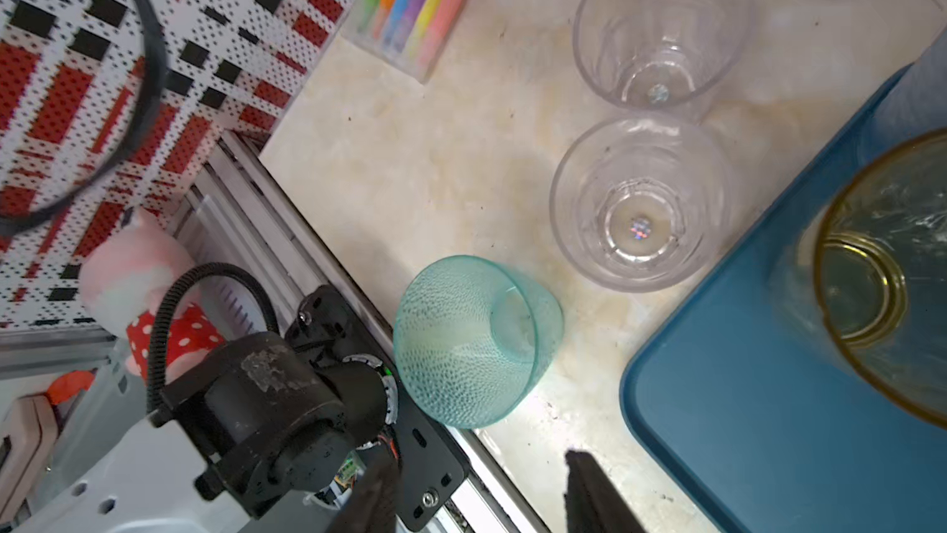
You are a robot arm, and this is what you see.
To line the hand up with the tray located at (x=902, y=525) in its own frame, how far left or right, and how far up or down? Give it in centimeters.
Right by 22.4cm and down by 13.1cm
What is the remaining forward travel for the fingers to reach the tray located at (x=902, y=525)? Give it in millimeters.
77mm
